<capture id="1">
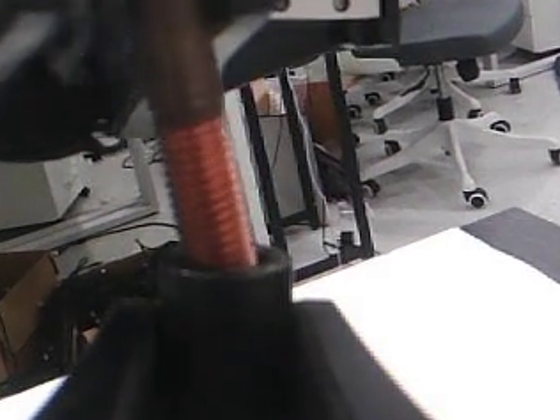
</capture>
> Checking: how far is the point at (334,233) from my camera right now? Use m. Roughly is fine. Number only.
2.7
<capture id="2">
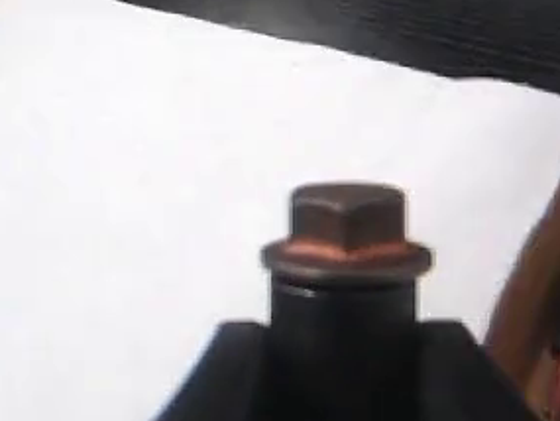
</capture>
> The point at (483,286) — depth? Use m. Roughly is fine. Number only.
0.4
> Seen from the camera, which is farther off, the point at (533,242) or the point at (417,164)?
point at (417,164)
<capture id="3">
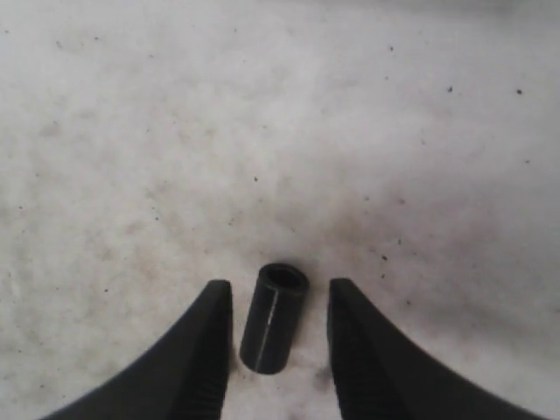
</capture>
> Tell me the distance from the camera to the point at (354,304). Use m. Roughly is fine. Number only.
0.1
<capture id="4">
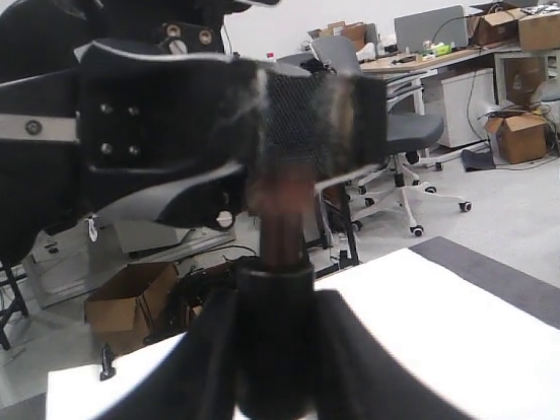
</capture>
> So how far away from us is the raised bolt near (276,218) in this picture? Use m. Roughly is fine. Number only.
0.1
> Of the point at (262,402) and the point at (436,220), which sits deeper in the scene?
point at (436,220)
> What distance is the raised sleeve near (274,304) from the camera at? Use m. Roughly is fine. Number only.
0.1
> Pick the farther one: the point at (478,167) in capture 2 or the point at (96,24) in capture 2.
point at (96,24) in capture 2
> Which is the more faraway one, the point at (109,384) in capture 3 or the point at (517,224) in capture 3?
point at (517,224) in capture 3
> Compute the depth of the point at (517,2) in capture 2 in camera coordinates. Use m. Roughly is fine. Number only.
0.5
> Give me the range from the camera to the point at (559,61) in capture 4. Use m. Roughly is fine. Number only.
3.2
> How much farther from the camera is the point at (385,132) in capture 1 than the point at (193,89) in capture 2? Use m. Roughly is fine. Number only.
2.8
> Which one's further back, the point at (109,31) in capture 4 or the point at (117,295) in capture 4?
point at (117,295) in capture 4
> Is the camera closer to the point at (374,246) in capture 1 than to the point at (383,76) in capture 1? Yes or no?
yes
